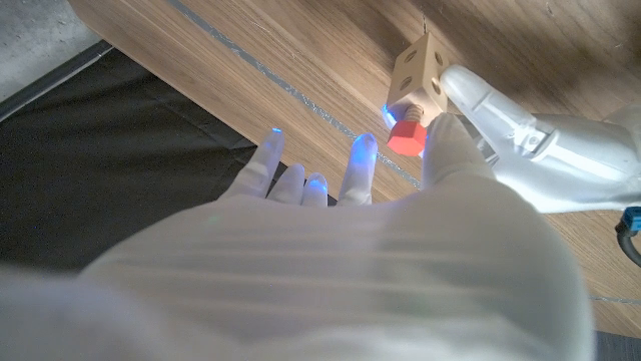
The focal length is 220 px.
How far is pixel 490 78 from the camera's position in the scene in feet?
0.810

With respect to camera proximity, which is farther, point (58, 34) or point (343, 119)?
point (58, 34)

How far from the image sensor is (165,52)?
45.5 cm

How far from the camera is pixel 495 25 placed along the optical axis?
0.693 ft

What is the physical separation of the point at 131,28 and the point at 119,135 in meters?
0.206

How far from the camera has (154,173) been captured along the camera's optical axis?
19.80 inches

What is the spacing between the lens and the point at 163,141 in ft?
1.727

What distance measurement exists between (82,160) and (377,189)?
628 mm

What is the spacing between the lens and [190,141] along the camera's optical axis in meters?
0.548

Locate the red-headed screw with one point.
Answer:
[406,137]

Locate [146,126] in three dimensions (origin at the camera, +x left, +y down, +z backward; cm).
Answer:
(41.6, -13.2, -52.0)

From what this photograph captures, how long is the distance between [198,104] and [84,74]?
0.769ft

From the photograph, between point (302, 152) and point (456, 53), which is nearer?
point (456, 53)

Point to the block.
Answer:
(420,64)

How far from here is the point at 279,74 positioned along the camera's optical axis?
14.63 inches

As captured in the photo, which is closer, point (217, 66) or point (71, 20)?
point (217, 66)

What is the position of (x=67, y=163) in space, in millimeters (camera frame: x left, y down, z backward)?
(521, -45, -452)

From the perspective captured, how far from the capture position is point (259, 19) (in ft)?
1.011

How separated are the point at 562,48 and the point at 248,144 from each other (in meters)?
0.577
